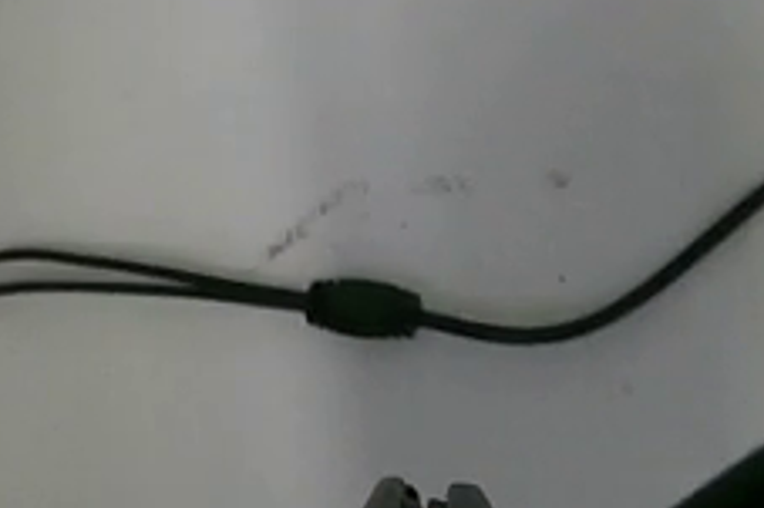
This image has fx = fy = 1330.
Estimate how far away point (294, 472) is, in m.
0.249
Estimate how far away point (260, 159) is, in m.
0.256
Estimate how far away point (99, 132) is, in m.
0.266
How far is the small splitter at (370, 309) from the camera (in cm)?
24.8
